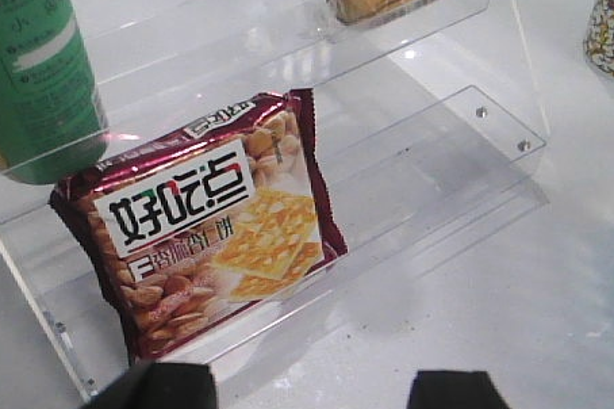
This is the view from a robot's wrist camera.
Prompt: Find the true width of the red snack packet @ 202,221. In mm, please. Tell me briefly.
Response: About 135 millimetres.

